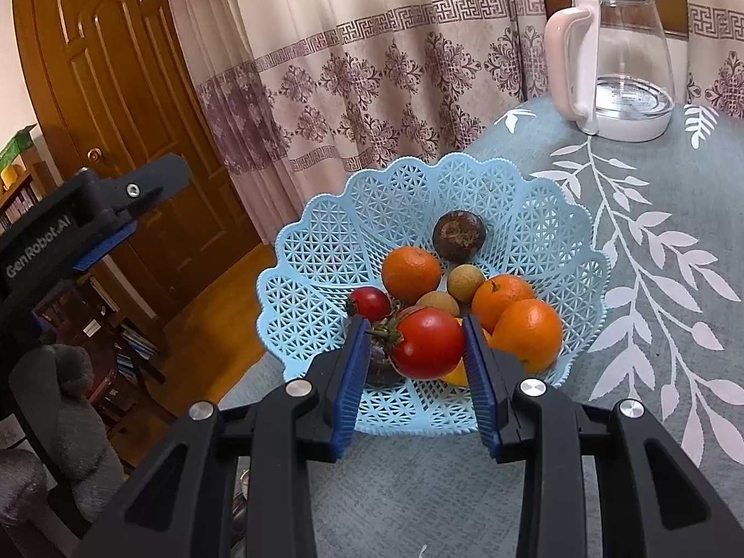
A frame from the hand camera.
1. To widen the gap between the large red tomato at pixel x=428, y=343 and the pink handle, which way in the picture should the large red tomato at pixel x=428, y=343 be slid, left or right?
Left
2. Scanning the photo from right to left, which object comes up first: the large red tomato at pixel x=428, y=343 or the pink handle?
The pink handle
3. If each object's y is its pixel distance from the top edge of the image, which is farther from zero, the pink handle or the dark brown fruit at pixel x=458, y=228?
The dark brown fruit
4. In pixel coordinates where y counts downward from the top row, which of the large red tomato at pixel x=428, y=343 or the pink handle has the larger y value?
The large red tomato
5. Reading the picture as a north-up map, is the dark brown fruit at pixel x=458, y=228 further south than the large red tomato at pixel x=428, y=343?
No
